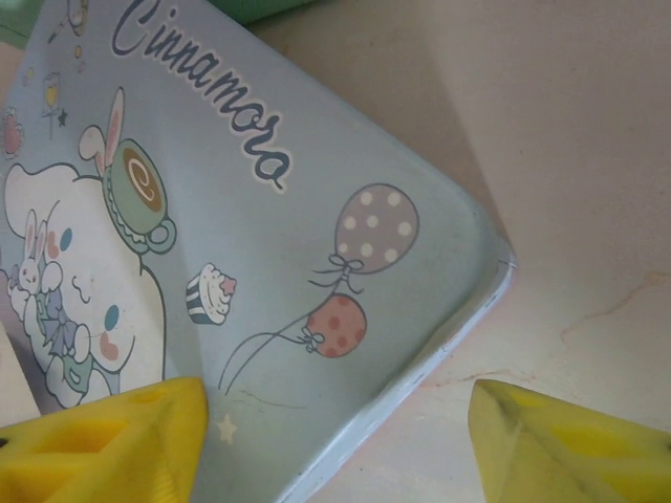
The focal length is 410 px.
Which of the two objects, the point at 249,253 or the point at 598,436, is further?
the point at 249,253

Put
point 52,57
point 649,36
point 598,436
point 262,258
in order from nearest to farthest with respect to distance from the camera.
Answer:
point 598,436
point 262,258
point 649,36
point 52,57

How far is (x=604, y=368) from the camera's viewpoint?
11.9 cm

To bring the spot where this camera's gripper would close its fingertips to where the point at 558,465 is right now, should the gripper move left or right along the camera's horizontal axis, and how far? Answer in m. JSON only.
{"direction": "right", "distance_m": 0.032}

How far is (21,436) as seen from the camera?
0.066 metres

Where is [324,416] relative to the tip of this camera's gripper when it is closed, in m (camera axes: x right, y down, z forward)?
(-0.003, -0.002, -0.014)

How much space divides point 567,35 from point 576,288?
0.081 m

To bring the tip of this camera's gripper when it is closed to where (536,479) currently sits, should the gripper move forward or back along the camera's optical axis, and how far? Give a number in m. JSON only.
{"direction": "back", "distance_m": 0.028}

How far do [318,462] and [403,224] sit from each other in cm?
4.9

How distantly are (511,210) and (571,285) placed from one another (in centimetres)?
3.0

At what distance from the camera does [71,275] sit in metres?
0.128

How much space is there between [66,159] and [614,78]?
0.572ft

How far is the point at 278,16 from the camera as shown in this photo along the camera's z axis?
0.192 meters

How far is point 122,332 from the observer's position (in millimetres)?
113

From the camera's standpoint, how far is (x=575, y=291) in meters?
0.124

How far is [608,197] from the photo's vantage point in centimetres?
12.2

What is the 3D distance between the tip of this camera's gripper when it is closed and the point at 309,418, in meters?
0.014

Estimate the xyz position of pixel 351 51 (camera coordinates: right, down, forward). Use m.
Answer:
(0.008, -0.082, 0.170)

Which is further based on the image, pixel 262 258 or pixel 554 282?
pixel 554 282

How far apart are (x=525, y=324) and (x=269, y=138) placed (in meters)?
0.097

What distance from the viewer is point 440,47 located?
15.1 centimetres

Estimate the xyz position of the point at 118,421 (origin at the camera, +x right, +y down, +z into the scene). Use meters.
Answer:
(-0.038, 0.030, 0.072)

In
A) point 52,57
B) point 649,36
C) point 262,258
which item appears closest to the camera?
point 262,258

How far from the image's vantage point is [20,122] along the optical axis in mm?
151

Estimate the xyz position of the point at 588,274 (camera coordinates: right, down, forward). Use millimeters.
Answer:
(77, 7, 123)

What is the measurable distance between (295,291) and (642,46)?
12.5 cm

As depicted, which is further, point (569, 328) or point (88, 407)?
point (569, 328)
